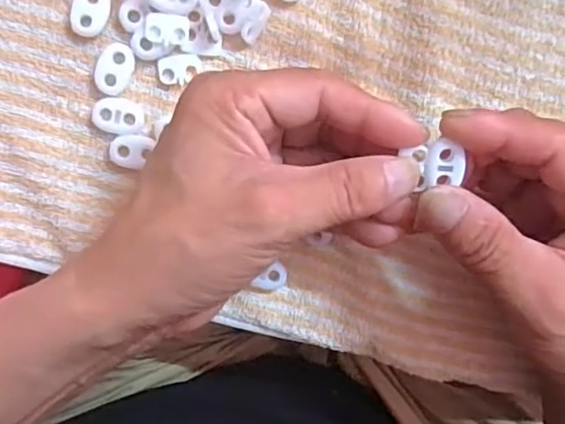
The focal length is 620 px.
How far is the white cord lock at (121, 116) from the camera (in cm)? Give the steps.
Edges: (90, 117), (145, 117)
True size ≈ 2.4 cm
Apparent size = 145 − 90 = 55 px
Distance = focal length × true size / apparent size = 620 × 2.4 / 55 = 27.1 cm
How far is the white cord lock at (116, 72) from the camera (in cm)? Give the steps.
Edges: (113, 42), (113, 96)
True size ≈ 2.4 cm
Apparent size = 96 − 42 = 54 px
Distance = focal length × true size / apparent size = 620 × 2.4 / 54 = 27.6 cm
